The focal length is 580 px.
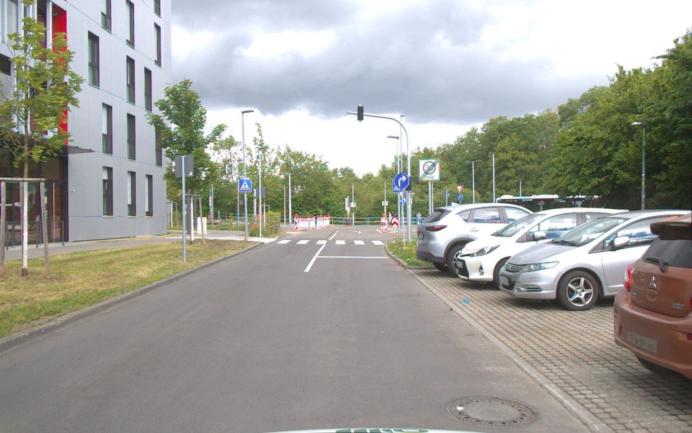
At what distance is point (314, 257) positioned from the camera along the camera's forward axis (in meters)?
20.4

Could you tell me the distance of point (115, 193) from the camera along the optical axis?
28.0 m

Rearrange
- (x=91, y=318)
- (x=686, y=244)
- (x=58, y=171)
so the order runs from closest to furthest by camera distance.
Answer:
(x=686, y=244), (x=91, y=318), (x=58, y=171)

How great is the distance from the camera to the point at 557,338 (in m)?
6.85

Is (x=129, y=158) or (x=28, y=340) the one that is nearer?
(x=28, y=340)

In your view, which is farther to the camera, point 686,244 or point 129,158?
point 129,158

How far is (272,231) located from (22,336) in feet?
99.6

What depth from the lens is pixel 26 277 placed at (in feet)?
37.2

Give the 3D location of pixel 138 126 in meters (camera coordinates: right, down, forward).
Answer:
(-11.32, -4.38, 30.90)

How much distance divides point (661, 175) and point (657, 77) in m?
6.86

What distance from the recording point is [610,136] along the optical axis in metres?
22.1

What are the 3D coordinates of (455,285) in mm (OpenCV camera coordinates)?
(2187, 1464, 12331)

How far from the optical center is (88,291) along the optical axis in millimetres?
10606

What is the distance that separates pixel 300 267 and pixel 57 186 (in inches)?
488

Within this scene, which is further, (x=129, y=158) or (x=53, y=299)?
(x=129, y=158)

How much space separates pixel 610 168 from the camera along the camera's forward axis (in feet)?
70.6

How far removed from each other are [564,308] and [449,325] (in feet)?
7.04

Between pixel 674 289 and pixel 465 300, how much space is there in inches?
223

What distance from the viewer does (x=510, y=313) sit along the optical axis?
342 inches

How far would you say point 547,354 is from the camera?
6.27m

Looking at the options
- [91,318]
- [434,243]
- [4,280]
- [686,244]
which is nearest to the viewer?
[686,244]

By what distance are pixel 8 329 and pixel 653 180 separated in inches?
769

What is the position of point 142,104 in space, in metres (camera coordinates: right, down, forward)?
(-11.33, -5.60, 31.60)
